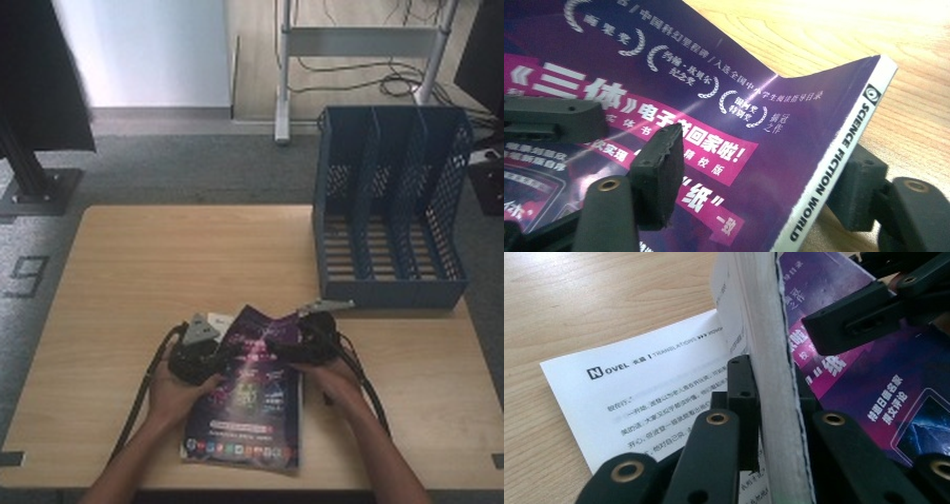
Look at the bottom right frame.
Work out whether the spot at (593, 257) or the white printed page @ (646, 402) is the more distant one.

spot at (593, 257)

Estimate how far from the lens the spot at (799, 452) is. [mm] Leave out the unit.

63

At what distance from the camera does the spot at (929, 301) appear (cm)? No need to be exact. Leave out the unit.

11

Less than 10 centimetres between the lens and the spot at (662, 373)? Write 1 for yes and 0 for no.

0

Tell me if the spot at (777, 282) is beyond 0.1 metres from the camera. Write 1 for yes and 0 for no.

0

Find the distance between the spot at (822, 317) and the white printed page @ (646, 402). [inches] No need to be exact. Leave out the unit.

4

